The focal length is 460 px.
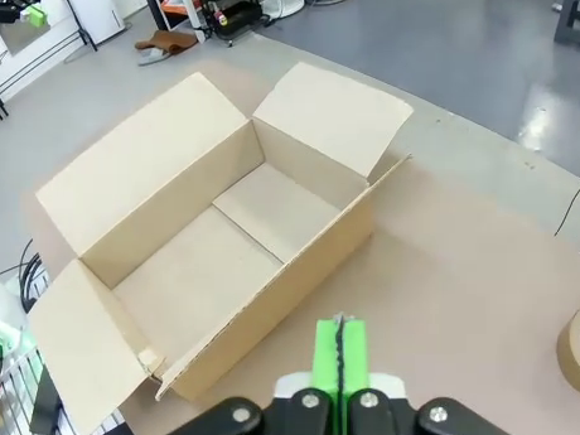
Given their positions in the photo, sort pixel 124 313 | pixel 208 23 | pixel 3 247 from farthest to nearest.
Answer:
pixel 208 23 → pixel 3 247 → pixel 124 313

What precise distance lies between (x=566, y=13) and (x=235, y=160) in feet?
8.365

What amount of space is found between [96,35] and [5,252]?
2218 mm

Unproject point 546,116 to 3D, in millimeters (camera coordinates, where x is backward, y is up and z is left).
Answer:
(-1913, 499, -1246)

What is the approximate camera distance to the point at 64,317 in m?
0.544

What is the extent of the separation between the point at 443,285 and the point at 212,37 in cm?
302.5

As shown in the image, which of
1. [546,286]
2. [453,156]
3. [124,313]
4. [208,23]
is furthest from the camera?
[208,23]

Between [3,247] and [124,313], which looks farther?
[3,247]

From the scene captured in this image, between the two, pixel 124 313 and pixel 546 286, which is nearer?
pixel 546 286

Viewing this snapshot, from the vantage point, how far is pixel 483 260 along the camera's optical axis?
0.573 m

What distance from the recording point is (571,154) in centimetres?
173.4

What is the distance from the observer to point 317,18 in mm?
2986

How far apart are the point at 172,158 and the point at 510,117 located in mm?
1831

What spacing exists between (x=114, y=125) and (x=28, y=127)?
2529mm

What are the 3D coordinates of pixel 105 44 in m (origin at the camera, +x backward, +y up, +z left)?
(-3.546, 1.514, 1.640)

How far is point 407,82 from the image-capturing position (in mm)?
2292

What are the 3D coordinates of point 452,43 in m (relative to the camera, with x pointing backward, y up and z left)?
(-2.464, 1.059, -0.969)

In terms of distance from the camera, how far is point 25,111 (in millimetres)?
3144

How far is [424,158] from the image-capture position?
6.254 ft

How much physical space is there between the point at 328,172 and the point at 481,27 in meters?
2.516

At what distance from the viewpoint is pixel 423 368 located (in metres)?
0.502

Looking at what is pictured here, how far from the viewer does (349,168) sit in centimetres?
58.7

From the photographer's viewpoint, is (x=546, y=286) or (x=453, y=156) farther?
(x=453, y=156)
